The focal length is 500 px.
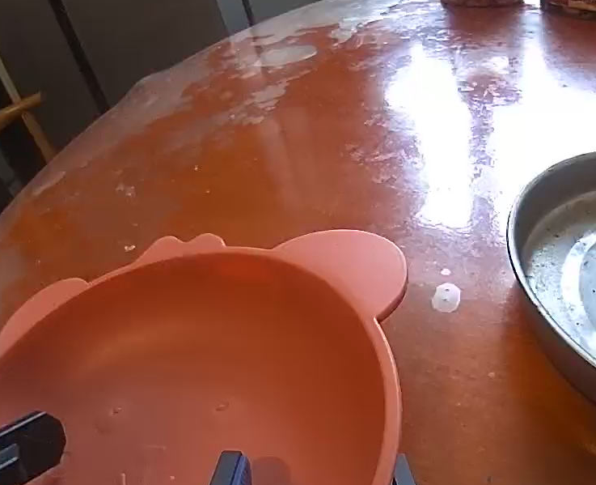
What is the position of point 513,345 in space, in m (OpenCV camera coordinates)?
(0.070, 0.031, 0.148)

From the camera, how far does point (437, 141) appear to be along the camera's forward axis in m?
0.26

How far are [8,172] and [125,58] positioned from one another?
2.585ft

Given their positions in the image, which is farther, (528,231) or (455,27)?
(455,27)

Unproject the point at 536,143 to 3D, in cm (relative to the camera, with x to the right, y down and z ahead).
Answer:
(12.4, -5.7, 24.0)

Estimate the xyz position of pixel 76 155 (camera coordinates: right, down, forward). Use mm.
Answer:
(-189, -81, 398)

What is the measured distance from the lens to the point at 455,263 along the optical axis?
0.18 m

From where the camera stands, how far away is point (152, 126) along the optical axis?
39.4cm

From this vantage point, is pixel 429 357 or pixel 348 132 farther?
pixel 348 132

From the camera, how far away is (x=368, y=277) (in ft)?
0.46

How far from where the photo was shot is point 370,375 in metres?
0.11

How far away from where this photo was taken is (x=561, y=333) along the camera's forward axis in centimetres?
12.0

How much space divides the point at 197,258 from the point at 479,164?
14.7 cm

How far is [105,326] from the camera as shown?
170mm

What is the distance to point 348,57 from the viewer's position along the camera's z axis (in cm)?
40.6

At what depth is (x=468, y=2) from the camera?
48.8 cm

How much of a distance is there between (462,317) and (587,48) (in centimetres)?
32.3

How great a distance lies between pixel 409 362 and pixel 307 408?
0.04 meters

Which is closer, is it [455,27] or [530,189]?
[530,189]

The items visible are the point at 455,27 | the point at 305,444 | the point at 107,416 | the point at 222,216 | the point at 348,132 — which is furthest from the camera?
the point at 455,27

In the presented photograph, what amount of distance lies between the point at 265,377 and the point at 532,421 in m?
0.08

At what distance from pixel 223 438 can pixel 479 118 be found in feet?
0.74

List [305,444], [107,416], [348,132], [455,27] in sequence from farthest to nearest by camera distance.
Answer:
[455,27]
[348,132]
[107,416]
[305,444]
